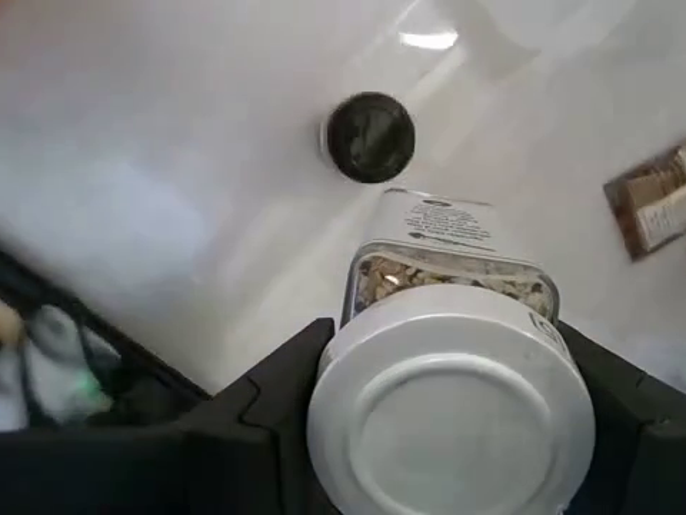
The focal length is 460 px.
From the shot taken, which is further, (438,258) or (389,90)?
(389,90)

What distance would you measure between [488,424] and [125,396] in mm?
314

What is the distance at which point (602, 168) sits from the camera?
14.14 inches

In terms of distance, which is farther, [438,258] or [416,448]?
[438,258]

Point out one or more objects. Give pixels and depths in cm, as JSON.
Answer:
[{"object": "black-lidded jar", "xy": [372, 136], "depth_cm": 22.9}, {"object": "white-lidded spice jar", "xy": [449, 415], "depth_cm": 6.7}]

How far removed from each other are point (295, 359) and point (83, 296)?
0.309m

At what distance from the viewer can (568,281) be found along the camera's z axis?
0.380 meters

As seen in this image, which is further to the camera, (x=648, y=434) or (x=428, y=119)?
(x=428, y=119)

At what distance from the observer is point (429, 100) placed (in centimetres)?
33.2

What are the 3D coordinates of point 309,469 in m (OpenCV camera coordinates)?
(-0.006, 0.038, 0.082)

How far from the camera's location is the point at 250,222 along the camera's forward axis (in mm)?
339

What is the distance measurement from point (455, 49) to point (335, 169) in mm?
121

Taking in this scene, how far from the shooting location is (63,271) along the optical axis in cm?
33.4

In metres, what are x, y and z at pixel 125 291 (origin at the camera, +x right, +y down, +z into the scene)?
(-0.153, 0.024, 0.341)

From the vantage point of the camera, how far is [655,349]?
40.9 cm

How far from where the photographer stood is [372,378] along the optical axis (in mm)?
68

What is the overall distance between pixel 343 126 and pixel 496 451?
18.7cm

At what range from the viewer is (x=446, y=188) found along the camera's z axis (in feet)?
1.143
